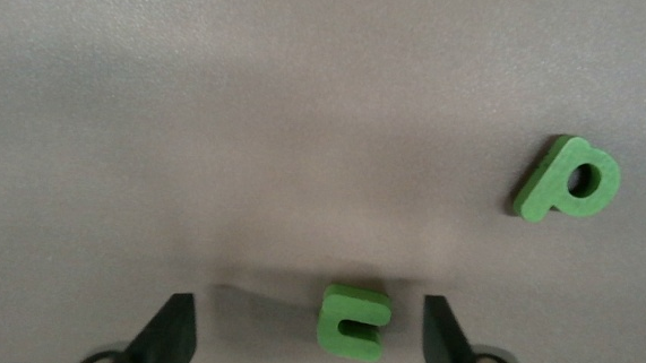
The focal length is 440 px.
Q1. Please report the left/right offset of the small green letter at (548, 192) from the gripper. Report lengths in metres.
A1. 0.080 m to the right

